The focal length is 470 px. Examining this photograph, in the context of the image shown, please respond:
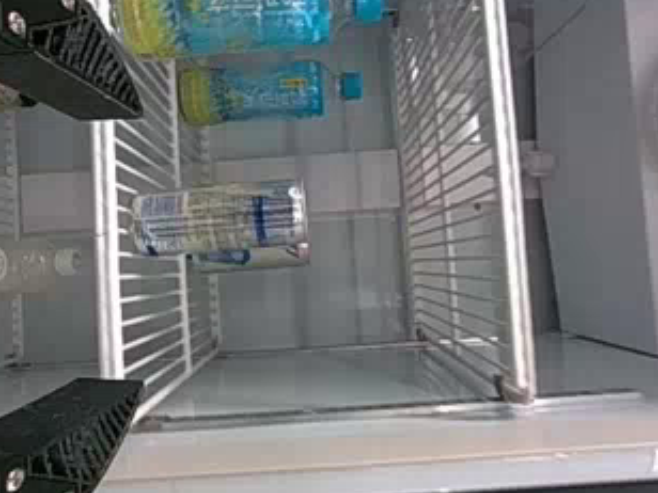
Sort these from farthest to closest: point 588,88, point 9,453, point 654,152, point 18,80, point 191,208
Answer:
point 588,88 > point 654,152 > point 191,208 > point 18,80 > point 9,453

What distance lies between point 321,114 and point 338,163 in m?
0.133

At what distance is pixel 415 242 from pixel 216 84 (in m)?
0.329

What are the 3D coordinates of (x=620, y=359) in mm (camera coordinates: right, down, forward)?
(296, 115, 480)

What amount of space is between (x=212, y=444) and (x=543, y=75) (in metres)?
0.617

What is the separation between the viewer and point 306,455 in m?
0.283

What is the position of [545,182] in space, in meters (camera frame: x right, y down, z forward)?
(0.297, -0.088, 0.647)

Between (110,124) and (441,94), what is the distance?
0.331 metres

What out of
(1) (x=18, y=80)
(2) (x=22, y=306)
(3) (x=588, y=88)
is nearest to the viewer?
(1) (x=18, y=80)

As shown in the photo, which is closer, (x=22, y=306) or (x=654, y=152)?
(x=654, y=152)

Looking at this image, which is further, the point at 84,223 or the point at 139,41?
the point at 84,223

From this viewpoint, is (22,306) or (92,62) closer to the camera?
(92,62)

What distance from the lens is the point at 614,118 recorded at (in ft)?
1.676

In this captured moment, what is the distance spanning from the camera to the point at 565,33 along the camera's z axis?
589 millimetres

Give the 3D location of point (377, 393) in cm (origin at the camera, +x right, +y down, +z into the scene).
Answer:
(4.2, 13.0, 41.1)

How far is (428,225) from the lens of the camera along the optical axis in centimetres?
62.9

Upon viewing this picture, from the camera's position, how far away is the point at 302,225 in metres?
0.359

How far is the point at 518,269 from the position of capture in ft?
1.071

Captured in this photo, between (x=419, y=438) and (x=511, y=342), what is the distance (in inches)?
3.66

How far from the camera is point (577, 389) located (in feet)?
1.275

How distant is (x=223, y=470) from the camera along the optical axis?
264 millimetres

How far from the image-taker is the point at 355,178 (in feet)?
2.169

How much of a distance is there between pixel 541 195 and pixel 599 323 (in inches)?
7.60
